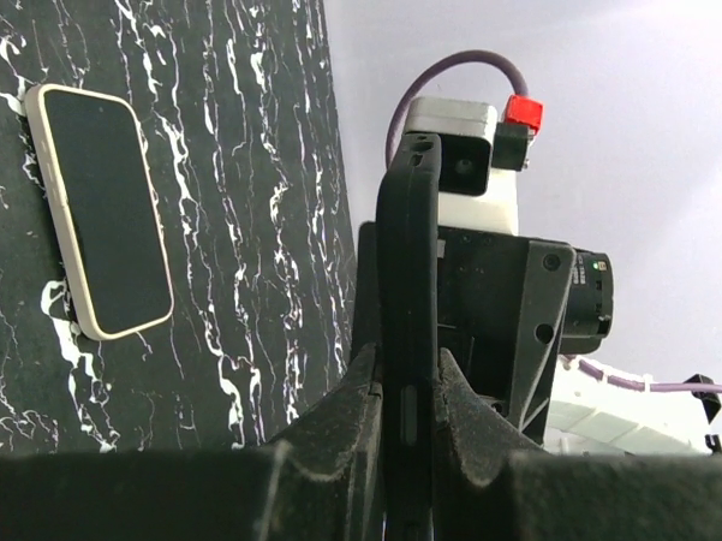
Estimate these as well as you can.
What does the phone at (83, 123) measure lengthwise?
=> About 15.2 cm, I think.
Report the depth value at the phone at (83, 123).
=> I'd estimate 30.7 cm.
